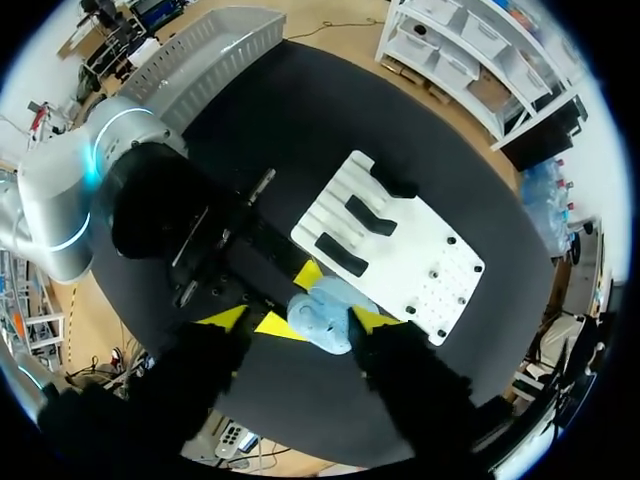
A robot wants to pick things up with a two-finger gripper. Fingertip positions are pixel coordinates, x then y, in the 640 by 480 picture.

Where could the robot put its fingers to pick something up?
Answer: [[328, 268], [348, 240]]

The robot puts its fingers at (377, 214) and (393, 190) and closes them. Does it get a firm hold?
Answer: No

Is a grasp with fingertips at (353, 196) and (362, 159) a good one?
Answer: No

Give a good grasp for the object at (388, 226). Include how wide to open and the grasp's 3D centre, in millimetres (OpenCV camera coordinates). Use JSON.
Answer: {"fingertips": [[356, 231], [375, 206]], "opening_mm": 43, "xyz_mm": [76, -19, 265]}

